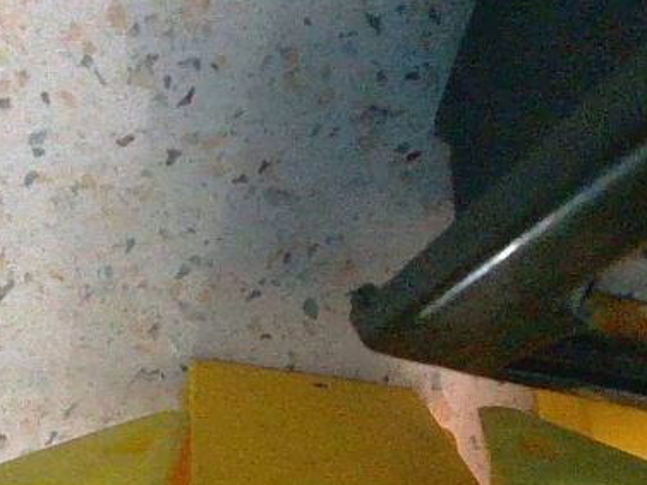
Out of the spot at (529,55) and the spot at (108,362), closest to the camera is the spot at (529,55).
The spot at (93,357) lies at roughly 0.104 metres from the camera.
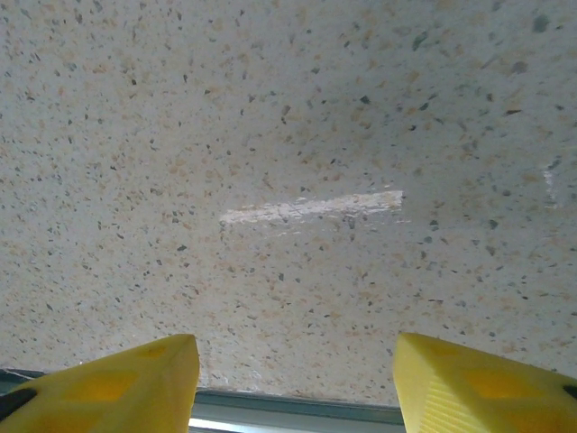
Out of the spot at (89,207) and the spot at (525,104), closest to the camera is the spot at (525,104).
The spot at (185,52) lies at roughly 0.118 metres from the camera.
